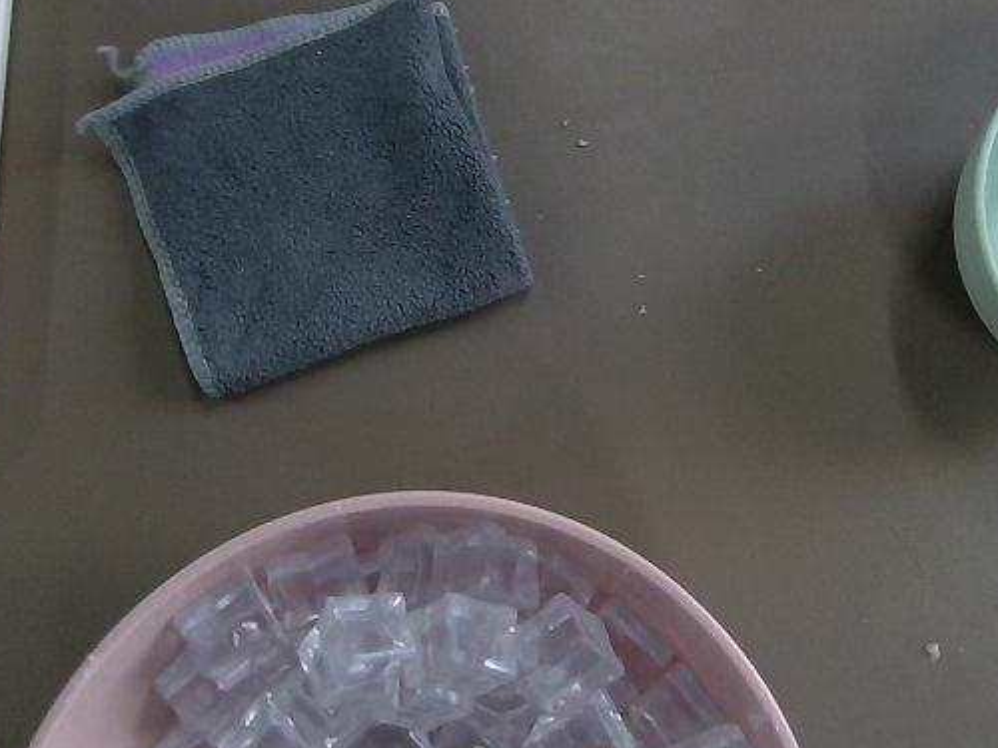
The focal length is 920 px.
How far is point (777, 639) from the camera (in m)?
0.33
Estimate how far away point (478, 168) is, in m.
0.33
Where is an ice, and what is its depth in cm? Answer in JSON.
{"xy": [571, 663], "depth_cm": 25.5}
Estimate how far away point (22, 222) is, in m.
0.34
